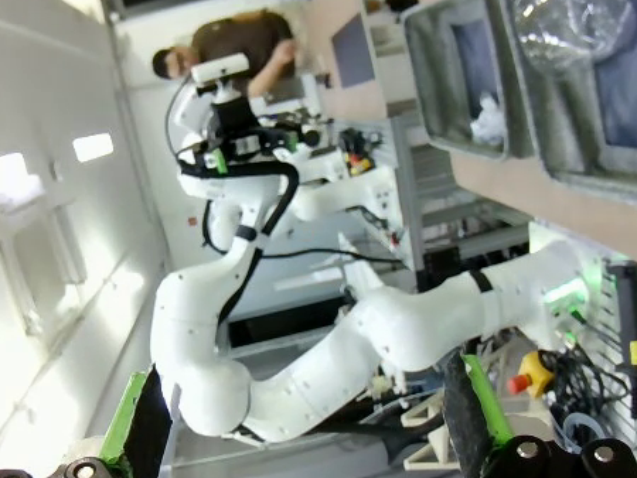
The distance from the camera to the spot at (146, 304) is 474 centimetres.
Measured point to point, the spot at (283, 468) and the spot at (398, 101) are 296 centimetres apart.
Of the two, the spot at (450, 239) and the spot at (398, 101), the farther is the spot at (450, 239).
